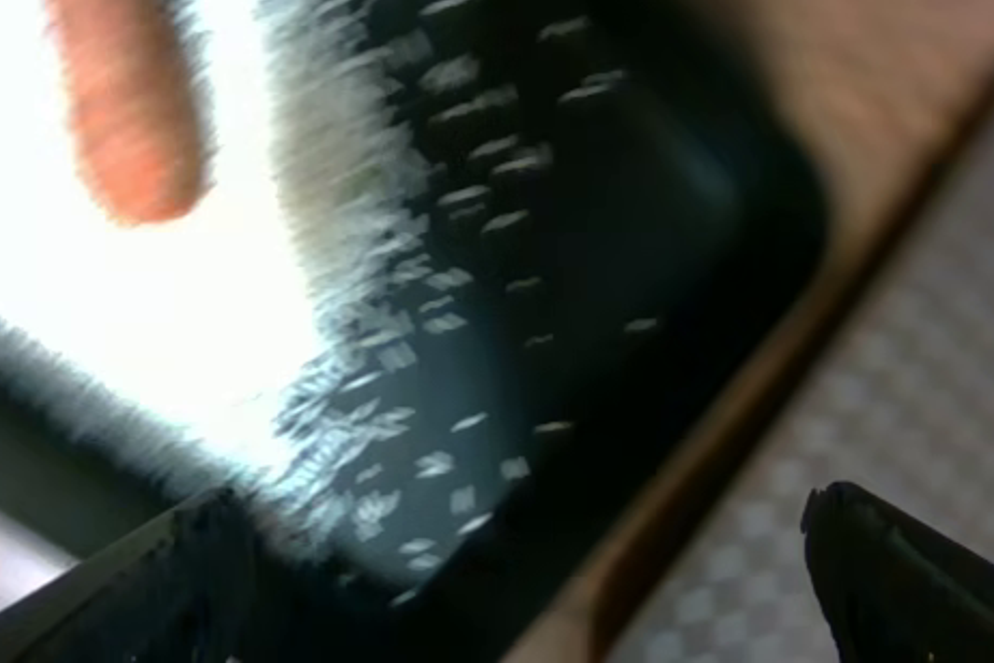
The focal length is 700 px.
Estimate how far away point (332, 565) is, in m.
0.20
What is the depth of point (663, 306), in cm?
21.7
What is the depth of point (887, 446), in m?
0.25
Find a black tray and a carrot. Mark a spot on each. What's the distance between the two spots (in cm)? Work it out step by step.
Black tray: at (674, 235), depth ~ 21.5 cm
Carrot: at (134, 117), depth ~ 14.8 cm
Difference across the image ~ 13.1 cm
Depth difference = 21.5 - 14.8 = 6.7 cm
Total distance = sqrt(difference across the image**2 + depth difference**2) = sqrt(13.1**2 + 6.7**2) = 14.7 cm
